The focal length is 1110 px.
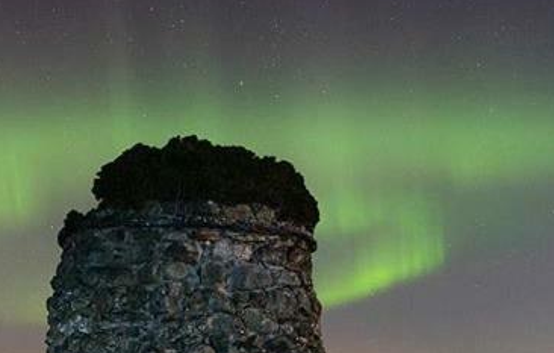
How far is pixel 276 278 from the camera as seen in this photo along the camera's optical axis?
17.4m

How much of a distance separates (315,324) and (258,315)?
4.91 ft

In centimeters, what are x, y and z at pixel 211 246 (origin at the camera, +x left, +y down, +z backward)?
(101, 107, -1696)

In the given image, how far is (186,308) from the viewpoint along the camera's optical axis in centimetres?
1655

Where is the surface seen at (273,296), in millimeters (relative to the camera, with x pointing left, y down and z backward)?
(60, 1867, -17285)

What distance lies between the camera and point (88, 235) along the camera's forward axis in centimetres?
1736

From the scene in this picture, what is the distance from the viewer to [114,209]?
17.2m

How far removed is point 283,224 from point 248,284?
1.27 m

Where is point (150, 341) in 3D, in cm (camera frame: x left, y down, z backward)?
(188, 245, -1639)

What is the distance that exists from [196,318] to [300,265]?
7.42ft

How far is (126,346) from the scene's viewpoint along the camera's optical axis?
53.9 ft

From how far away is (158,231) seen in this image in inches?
665

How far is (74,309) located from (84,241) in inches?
43.5

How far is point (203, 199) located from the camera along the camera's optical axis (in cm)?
1715

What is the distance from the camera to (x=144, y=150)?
17.7m

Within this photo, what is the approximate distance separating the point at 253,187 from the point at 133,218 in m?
1.98

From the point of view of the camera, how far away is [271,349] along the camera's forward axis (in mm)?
17047

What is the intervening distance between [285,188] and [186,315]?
285 centimetres
